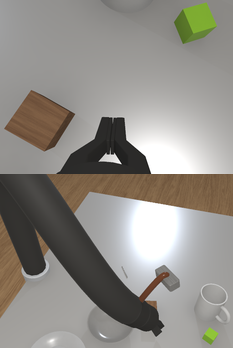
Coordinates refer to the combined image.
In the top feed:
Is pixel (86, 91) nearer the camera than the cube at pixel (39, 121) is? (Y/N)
N

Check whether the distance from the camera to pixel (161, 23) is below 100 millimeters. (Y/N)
N

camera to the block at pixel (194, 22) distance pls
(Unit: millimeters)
roughly 195 millimeters

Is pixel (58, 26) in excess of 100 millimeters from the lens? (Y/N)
Y

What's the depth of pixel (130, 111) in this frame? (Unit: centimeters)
roughly 20.3 centimeters

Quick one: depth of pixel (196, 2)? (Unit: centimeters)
roughly 23.0 centimeters

